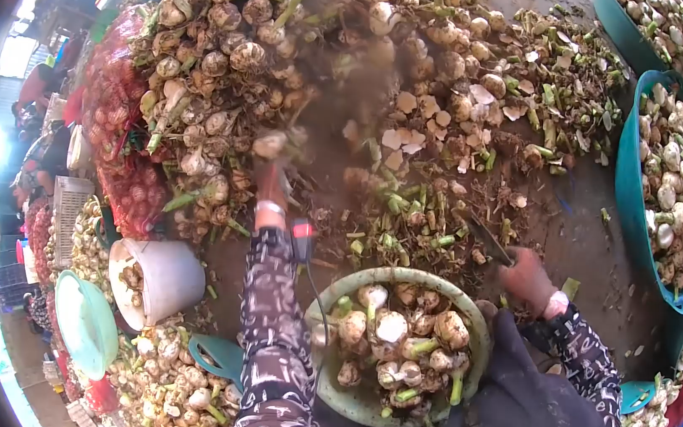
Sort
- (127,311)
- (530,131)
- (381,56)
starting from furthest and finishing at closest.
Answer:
(127,311) > (530,131) > (381,56)

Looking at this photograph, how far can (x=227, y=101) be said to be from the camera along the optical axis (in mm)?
484

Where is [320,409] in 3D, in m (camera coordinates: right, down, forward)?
(-0.046, 0.398, 0.415)

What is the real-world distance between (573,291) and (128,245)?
105.3 cm

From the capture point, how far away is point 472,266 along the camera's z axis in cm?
46.3

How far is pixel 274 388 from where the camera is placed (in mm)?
206

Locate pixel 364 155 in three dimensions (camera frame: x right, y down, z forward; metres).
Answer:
(0.047, -0.121, 0.531)

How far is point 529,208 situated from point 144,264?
0.87 m

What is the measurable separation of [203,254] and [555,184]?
2.998 feet

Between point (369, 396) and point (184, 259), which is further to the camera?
point (184, 259)

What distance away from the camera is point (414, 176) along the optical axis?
49.6 cm

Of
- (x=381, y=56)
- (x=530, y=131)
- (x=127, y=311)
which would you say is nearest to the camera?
(x=381, y=56)

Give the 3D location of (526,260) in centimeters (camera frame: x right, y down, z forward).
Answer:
(27.9, 7.0, 31.3)

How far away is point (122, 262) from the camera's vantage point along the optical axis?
1.757 ft

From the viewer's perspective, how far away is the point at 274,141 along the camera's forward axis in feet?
1.54

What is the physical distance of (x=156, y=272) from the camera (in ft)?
1.62

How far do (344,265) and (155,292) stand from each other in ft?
1.53

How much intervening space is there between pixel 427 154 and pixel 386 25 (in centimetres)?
26.1

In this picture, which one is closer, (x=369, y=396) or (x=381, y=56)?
(x=381, y=56)

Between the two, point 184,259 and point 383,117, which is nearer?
point 383,117

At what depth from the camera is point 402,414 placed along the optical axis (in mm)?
404

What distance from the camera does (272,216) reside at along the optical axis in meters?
0.42

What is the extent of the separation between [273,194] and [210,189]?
21.1 cm
